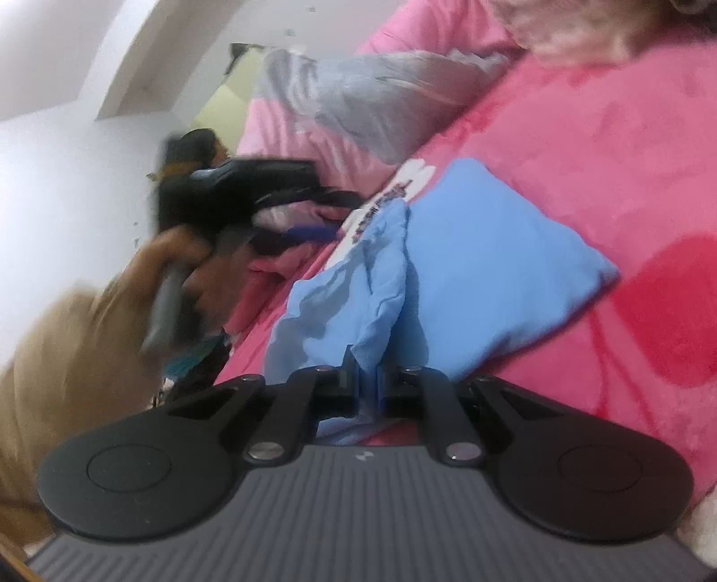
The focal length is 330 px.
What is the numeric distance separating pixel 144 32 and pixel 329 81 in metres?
2.18

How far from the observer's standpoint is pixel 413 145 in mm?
581

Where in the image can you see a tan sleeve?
(66,357)

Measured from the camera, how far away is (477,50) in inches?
21.40

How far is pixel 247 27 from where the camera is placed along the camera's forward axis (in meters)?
2.09

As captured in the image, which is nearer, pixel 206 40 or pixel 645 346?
pixel 645 346

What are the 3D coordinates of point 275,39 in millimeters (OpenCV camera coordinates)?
(-723, -1922, 2135)

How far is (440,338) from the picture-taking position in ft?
0.44

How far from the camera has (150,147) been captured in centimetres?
210.5

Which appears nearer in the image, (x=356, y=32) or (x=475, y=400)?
(x=475, y=400)

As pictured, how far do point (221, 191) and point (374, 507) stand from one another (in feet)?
0.80

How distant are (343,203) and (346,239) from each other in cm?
29.0

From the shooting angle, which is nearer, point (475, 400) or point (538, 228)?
point (475, 400)

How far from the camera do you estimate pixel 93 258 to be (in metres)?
1.34

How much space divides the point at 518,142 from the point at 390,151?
357 mm

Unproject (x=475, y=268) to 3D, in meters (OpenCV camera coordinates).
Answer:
(0.050, -0.004, 0.148)

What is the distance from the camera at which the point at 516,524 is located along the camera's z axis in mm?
35

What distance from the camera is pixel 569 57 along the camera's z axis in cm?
26.5
